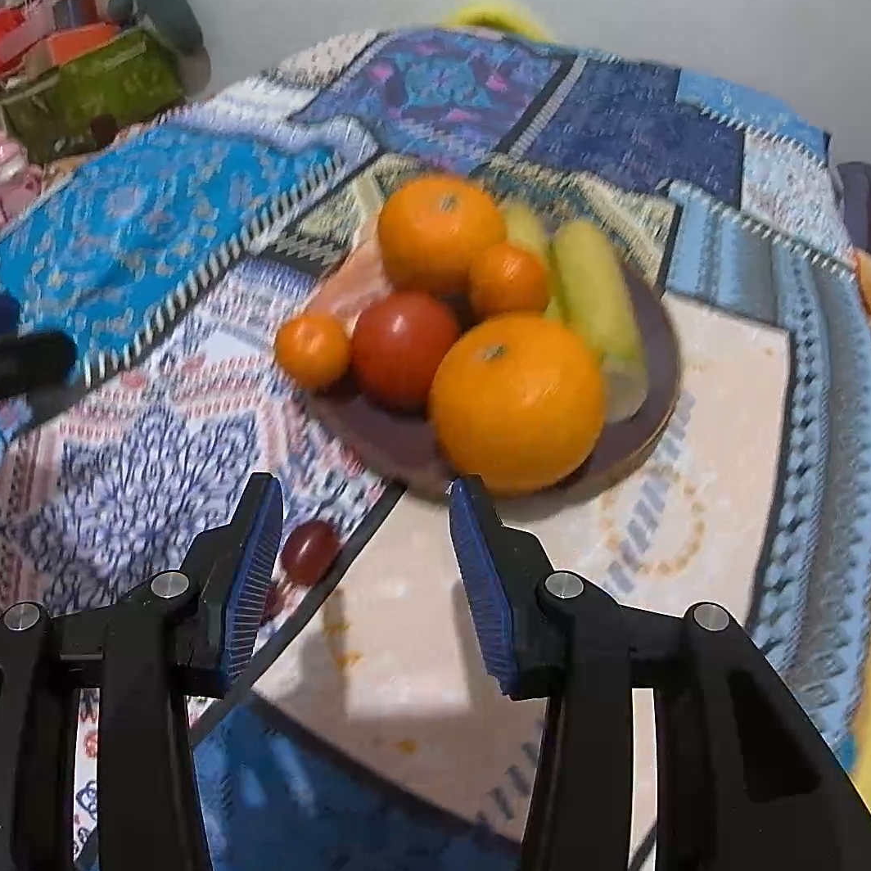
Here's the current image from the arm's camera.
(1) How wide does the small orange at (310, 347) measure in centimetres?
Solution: Approx. 3.1 cm.
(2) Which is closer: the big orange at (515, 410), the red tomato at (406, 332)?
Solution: The big orange.
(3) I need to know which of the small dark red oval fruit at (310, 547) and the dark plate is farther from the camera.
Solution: The dark plate.
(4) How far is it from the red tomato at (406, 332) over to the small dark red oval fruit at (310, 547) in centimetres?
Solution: Approx. 9.2 cm.
